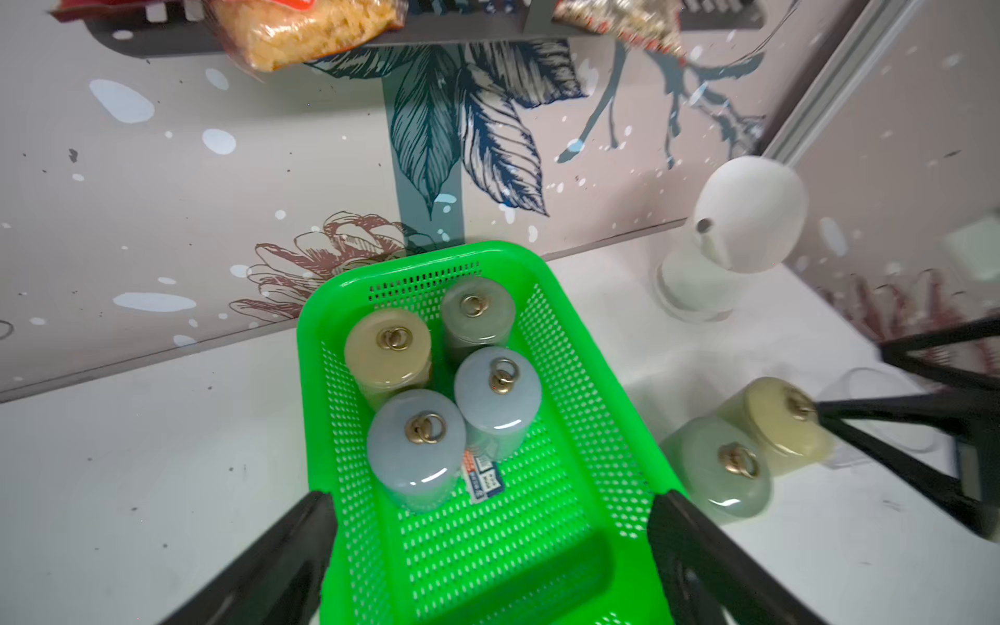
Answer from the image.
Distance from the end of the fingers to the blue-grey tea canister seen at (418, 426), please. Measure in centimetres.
Estimated at 19.9 centimetres.
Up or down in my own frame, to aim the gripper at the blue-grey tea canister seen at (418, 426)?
It's down.
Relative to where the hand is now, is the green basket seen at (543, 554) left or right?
It's right for the green basket seen at (543, 554).
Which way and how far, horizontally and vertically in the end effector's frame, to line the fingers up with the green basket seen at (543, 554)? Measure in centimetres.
It's 4.6 centimetres to the right and 24.8 centimetres down.
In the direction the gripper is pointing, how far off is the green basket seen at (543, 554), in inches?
Estimated 5.1 inches.
